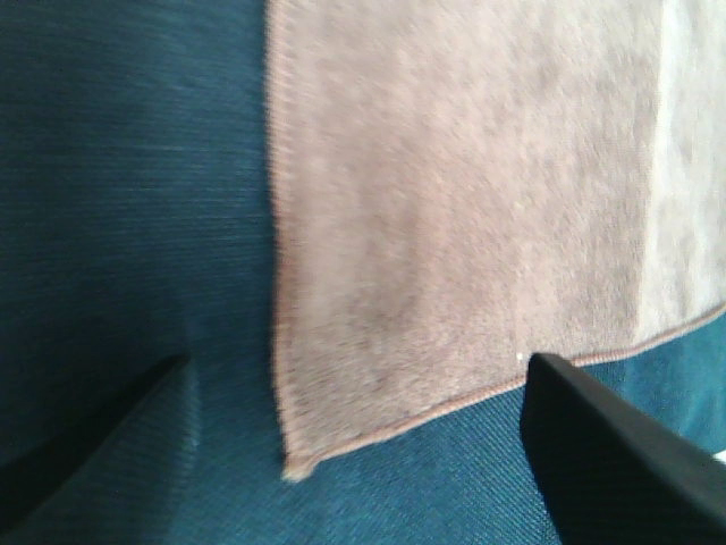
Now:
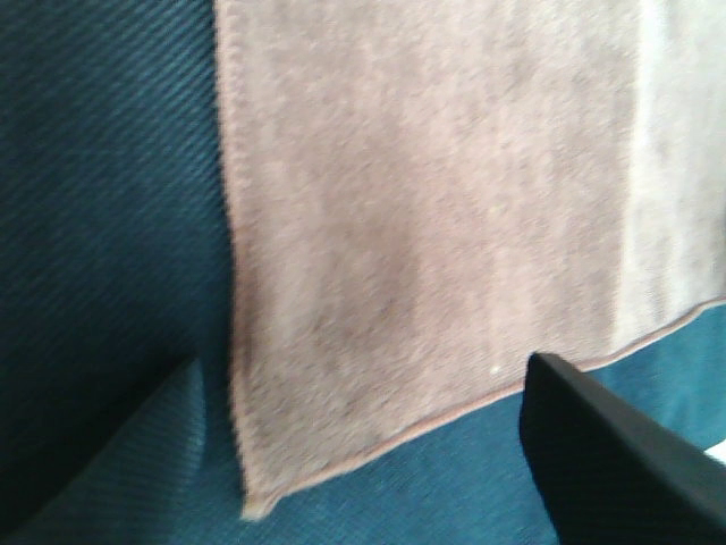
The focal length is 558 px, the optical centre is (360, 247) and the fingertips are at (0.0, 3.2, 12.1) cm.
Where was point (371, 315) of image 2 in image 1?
[402, 300]
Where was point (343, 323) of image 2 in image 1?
[375, 306]
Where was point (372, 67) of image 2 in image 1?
[407, 73]
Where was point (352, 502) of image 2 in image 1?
[382, 472]
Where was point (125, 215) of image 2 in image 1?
[183, 202]
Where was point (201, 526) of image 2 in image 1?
[247, 488]
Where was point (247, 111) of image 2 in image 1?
[294, 113]
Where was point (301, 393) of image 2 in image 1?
[336, 367]
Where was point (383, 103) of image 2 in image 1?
[417, 106]
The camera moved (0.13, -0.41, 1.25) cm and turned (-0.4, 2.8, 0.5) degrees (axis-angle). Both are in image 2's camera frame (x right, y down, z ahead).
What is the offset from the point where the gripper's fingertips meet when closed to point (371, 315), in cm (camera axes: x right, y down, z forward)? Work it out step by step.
Same point in image 1: (402, 300)
Lens distortion: small
Corrected for the turn = (402, 300) rotated by (0.4, -2.8, -0.5) degrees = (375, 296)
Disparity in y = 296 - 315 = -19 px
Pixels from centre = 296 - 247 = 49 px
Depth = (focal length * move down - pixels from centre * move ahead) / disparity = (558 * (-0.41) - 49 * 1.25) / (-19) = (-228.78 - 61.25) / (-19) = -290.03 / (-19) = 15.3 cm
Right of the camera = (x - centre x) * depth / focal length = (371 - 360) * 15.3 / 558 = 0.3 cm
Down from the camera = (y - centre y) * depth / focal length = (315 - 247) * 15.3 / 558 = 1.9 cm
Offset = (right, down, depth) - fingertips = (0.3, 1.9, 15.3) - (0.0, 3.2, 12.1) = (0.3, -1.3, 3.2) cm
Would the fingertips close on that exact spot? no
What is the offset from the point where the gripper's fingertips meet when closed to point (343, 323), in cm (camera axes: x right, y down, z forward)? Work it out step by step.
Same point in image 1: (375, 306)
Lens distortion: small
Corrected for the turn = (375, 306) rotated by (0.4, -2.8, -0.5) degrees = (348, 302)
Disparity in y = 302 - 323 = -21 px
Pixels from centre = 302 - 247 = 55 px
Depth = (focal length * move down - pixels from centre * move ahead) / disparity = (558 * (-0.41) - 55 * 1.25) / (-21) = (-228.78 - 68.75) / (-21) = -297.53 / (-21) = 14.2 cm
Right of the camera = (x - centre x) * depth / focal length = (343 - 360) * 14.2 / 558 = -0.4 cm
Down from the camera = (y - centre y) * depth / focal length = (323 - 247) * 14.2 / 558 = 1.9 cm
Offset = (right, down, depth) - fingertips = (-0.4, 1.9, 14.2) - (0.0, 3.2, 12.1) = (-0.4, -1.3, 2.1) cm
Would the fingertips close on that exact spot? no
